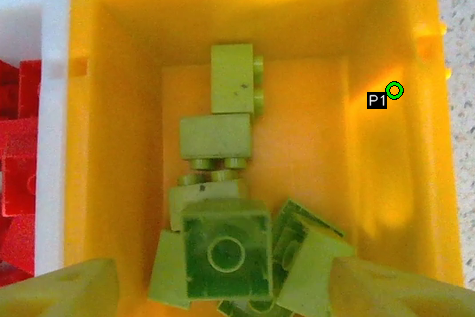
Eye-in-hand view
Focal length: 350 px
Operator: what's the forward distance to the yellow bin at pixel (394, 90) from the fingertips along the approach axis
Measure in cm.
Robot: 4 cm or so.
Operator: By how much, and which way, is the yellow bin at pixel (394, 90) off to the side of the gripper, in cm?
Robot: Maybe 6 cm right.
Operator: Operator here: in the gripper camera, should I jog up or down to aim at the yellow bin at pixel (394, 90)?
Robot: Needs to go up.
